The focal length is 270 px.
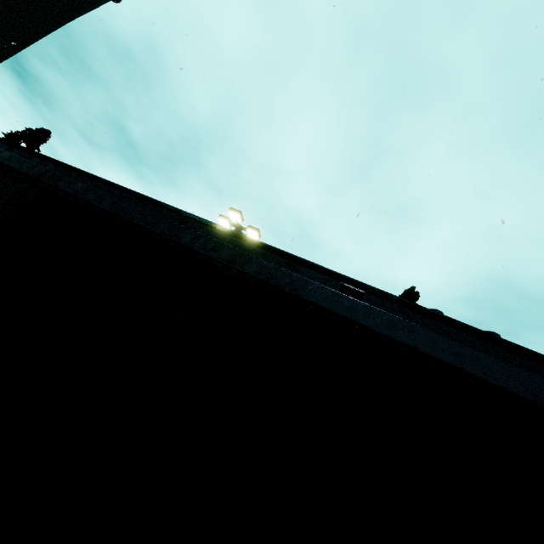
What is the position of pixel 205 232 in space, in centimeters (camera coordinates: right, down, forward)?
(-40, -24, 162)

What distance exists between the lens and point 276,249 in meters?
1.45

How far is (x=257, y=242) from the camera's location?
1.50 m

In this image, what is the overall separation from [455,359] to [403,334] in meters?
0.21

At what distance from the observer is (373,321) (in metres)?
1.21

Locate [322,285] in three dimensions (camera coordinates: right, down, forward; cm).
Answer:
(25, 6, 133)

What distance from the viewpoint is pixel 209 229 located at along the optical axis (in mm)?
1626

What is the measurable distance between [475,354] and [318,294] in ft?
2.22

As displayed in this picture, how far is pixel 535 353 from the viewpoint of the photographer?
3.58ft

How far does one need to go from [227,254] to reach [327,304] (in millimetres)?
590

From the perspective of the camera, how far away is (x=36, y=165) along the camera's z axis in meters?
2.03

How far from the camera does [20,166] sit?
2037 millimetres

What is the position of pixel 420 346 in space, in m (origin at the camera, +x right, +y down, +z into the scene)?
(0.62, 0.31, 1.14)

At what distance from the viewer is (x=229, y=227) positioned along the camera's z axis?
14508 mm

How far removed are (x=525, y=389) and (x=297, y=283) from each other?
972mm

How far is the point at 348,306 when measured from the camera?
4.12ft
